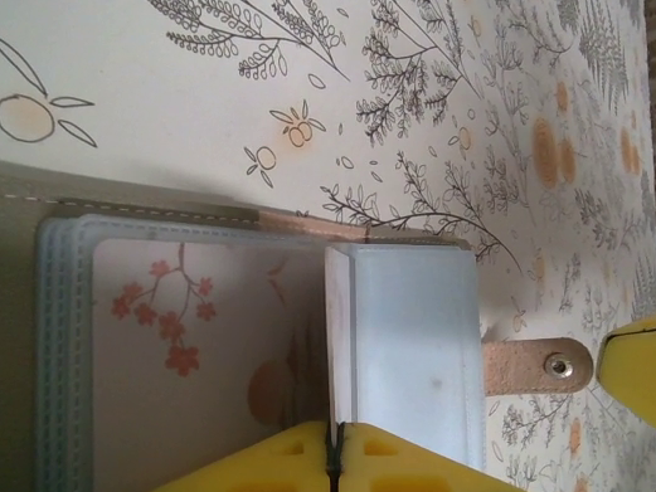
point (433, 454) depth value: 7.4 centimetres
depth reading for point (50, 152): 8.3 centimetres
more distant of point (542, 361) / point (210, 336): point (542, 361)
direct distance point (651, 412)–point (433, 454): 7.9 centimetres
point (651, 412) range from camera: 11.9 centimetres
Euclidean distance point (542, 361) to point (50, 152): 16.0 centimetres
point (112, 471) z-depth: 7.8 centimetres
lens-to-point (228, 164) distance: 11.1 centimetres
